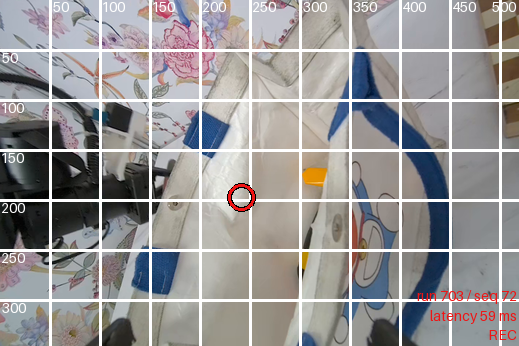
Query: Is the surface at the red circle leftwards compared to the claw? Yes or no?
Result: yes
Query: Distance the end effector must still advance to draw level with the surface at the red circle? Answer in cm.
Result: 19.6 centimetres
